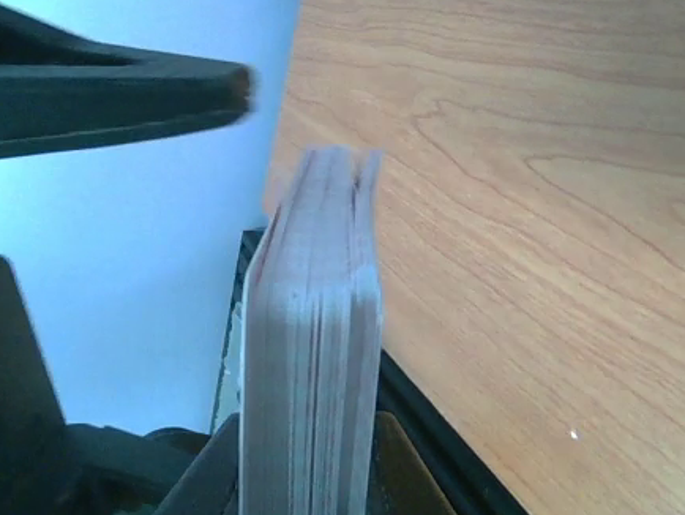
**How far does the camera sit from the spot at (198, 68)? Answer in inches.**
3.1 in

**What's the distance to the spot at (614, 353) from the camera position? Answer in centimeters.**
20.8 cm

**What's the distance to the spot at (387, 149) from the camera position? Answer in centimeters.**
33.9 cm

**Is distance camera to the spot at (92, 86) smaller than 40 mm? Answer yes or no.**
no

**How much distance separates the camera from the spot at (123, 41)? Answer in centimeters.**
45.8 cm

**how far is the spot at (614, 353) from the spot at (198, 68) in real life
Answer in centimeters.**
17.6 cm

